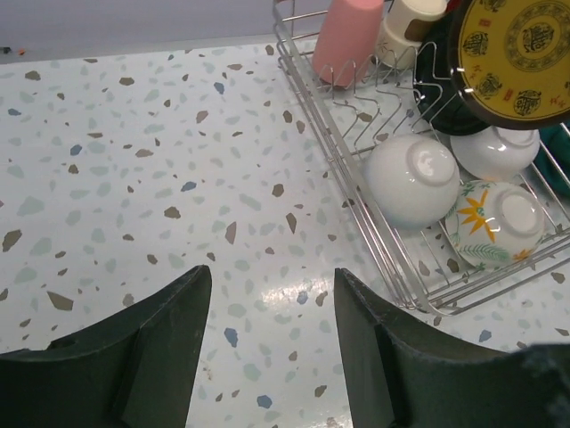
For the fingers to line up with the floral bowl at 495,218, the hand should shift 23.8 centimeters right.
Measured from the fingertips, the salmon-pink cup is 35.9 centimeters away.
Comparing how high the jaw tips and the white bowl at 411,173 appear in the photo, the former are lower.
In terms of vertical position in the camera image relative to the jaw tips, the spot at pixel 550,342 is further down.
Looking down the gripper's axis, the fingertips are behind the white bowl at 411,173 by 19.9 centimeters.
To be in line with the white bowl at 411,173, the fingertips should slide 13.8 centimeters right.
